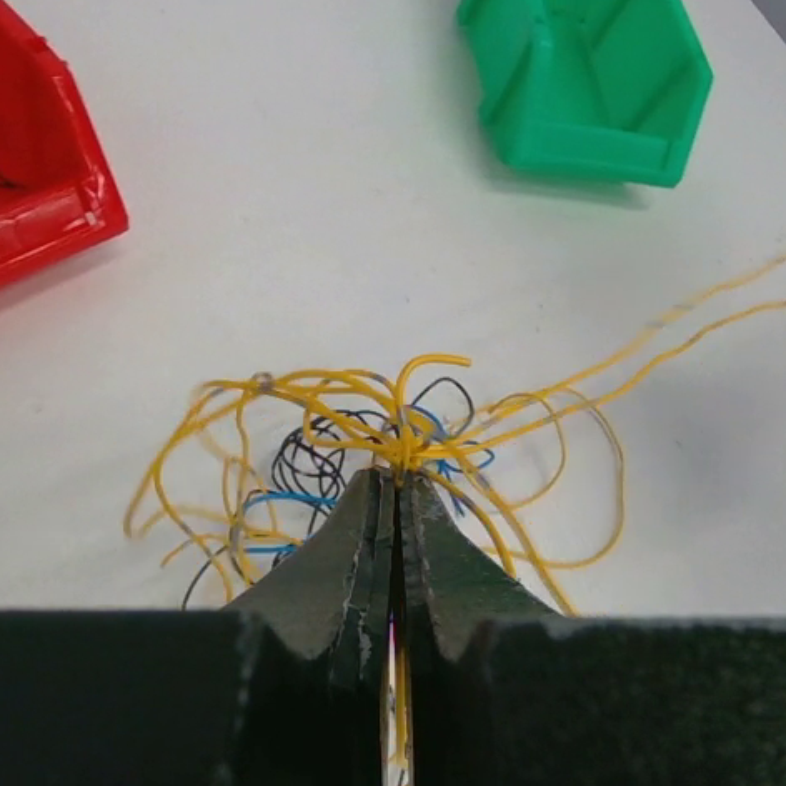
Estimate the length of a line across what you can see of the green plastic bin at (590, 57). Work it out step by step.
Real size ≈ 13.3 cm
Edge pixels: (483, 89), (708, 89)
Apparent size = 708 - 483 = 225 px
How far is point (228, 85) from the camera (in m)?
0.41
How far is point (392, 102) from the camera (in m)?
0.44
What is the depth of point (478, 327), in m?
0.39
